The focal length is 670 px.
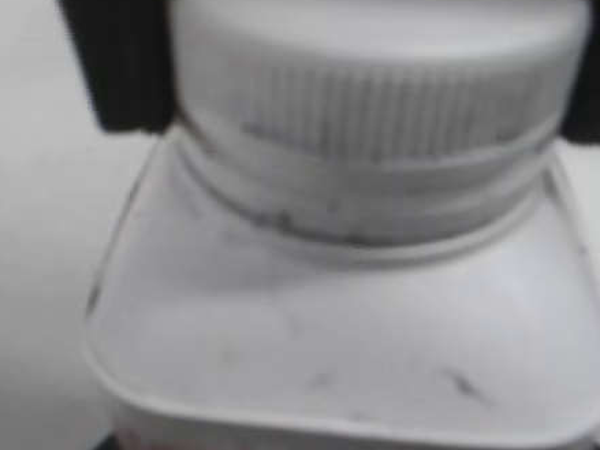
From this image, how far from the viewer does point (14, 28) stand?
9.32 inches

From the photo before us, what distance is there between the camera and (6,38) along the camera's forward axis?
232 millimetres

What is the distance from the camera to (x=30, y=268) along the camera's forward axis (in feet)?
0.54

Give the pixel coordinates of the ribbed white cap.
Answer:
(375, 44)

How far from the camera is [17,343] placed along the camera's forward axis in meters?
0.15

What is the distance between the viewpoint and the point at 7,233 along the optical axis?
0.560 feet

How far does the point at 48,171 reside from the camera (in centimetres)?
18.9

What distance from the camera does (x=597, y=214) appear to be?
222 millimetres

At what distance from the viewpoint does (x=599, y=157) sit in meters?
0.25
